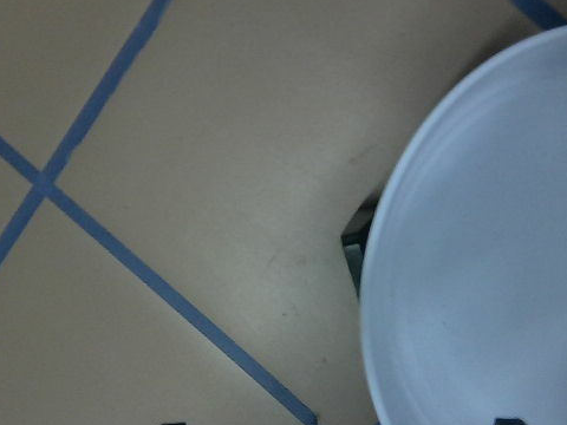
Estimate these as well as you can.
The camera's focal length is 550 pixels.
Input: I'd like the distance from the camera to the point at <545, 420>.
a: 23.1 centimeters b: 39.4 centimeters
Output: a
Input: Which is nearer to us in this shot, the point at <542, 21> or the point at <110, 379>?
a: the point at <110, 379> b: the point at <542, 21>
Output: b
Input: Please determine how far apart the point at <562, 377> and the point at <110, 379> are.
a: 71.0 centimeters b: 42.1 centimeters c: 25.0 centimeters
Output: c
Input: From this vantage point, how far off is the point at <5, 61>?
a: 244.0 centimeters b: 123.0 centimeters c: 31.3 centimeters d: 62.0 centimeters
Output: c
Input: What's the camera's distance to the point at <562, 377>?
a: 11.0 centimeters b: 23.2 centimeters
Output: b
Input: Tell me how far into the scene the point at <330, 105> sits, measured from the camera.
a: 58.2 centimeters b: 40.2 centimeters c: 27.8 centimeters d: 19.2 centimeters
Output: c
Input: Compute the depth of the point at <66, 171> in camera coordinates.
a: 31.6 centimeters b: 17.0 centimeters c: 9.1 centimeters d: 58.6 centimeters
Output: a
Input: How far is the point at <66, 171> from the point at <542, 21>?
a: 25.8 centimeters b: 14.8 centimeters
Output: a
